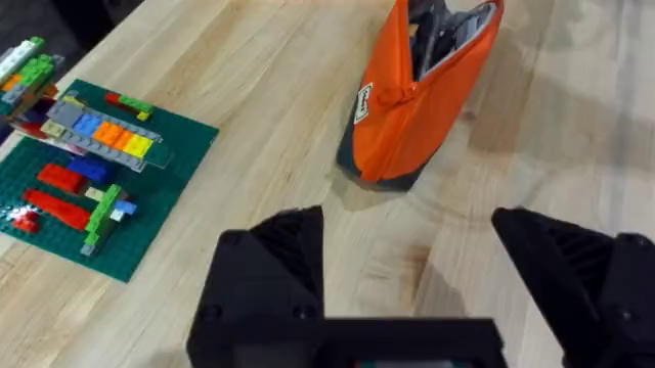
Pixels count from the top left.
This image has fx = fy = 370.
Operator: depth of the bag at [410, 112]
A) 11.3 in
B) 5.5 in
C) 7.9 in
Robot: A
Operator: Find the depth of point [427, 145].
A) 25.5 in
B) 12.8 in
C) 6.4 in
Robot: B
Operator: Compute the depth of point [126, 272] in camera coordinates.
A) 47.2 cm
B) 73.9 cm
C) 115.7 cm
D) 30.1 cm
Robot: D
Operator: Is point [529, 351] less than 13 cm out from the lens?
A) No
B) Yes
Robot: A
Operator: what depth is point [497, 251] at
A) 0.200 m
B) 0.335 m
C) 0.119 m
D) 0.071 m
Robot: B
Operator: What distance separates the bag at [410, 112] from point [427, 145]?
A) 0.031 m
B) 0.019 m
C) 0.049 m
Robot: C
